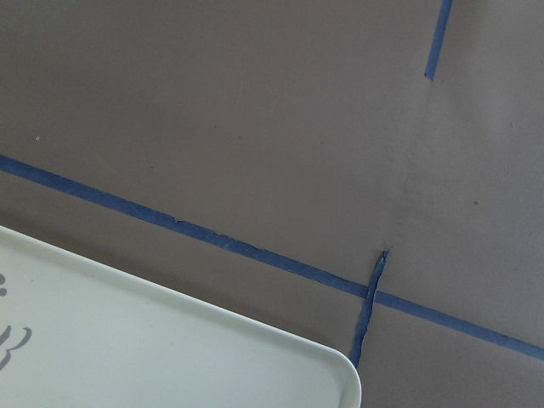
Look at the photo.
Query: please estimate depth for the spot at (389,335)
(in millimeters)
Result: The camera is 322 millimeters from the spot at (389,335).
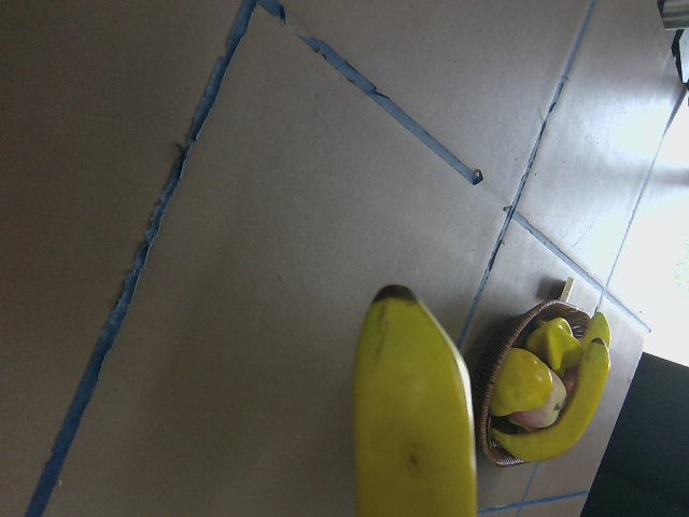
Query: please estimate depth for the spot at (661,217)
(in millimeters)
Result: The camera is 1005 millimeters from the spot at (661,217).
